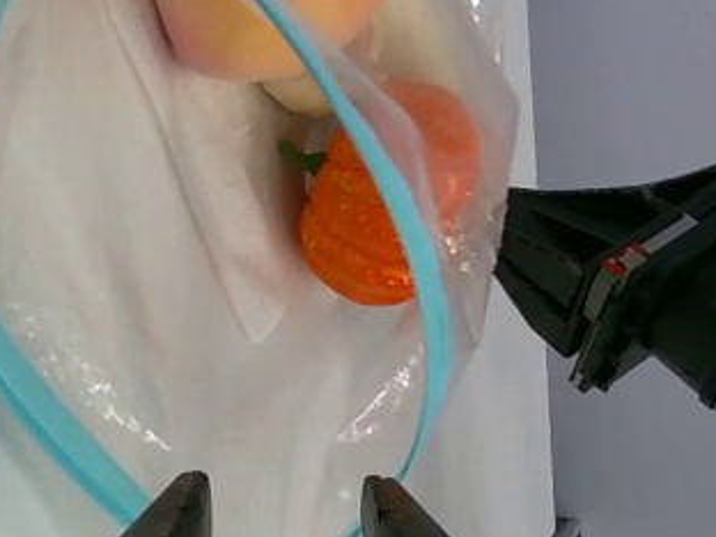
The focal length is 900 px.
Prompt: Of pixel (492, 366) and pixel (329, 528), which is a longer way from the camera?
Response: pixel (492, 366)

Prompt: Quick one: depth of pixel (184, 331) in cm?
Response: 27.7

Prompt: Hey, which is nearer the camera, pixel (21, 67) or pixel (494, 508)?
Response: pixel (21, 67)

Prompt: which one closer to camera, pixel (90, 10) or pixel (551, 40)?
Response: pixel (90, 10)

Prompt: how far between pixel (184, 331) and pixel (21, 67)
In cm, please.
Response: 9.2

